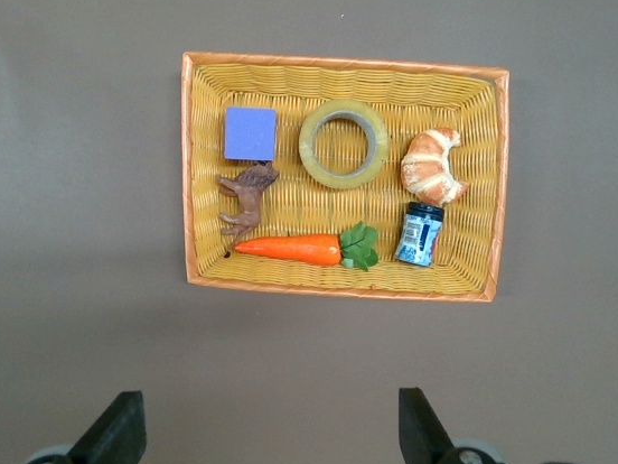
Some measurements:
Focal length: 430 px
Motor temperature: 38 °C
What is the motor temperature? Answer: 38 °C
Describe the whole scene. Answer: A rectangular woven basket with an orange-brown rim rests on a plain grey surface, seen from above. Inside are a blue block, a brown animal figurine, a roll of yellowish tape, a croissant, a carrot with green leaves and a small blue container with a dark lid. Two dark gripper fingers show at the bottom edge.
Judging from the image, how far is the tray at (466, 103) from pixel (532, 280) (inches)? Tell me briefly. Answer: About 10.3 inches.
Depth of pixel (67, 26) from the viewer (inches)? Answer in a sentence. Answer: The depth is 22.4 inches.
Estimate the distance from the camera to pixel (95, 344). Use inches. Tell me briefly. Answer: Roughly 24.1 inches from the viewpoint.
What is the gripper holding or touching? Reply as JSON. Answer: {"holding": null, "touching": null}
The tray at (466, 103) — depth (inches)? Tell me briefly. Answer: Somewhere near 22.1 inches.
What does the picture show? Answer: A yellow woven basket holding a carrot, a croissant, a roll of tape, a blue block, a brown animal figure and a small blue container sits on a grey surface.
